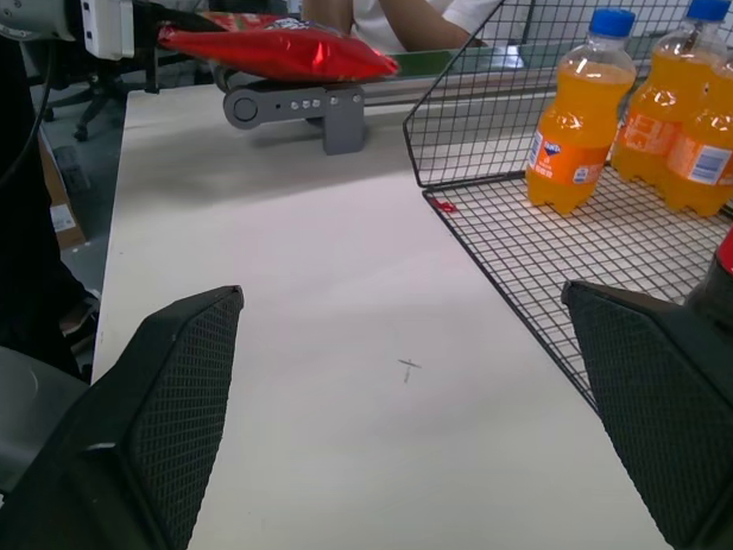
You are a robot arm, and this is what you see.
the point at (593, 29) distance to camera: 35.0 centimeters
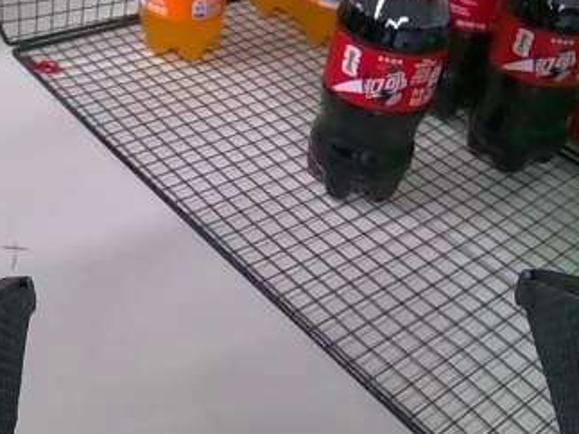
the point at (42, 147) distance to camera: 42.0 centimeters
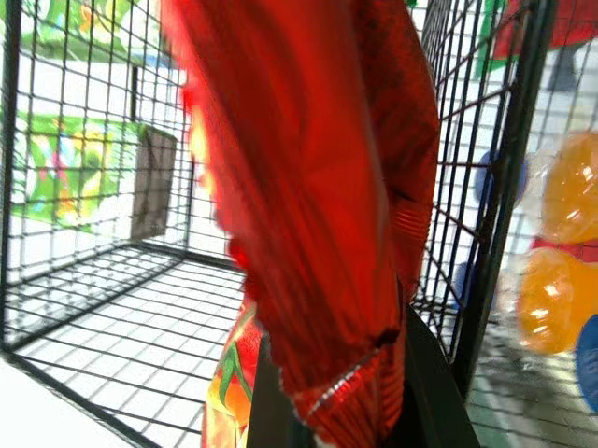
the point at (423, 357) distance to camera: 6.9 centimeters
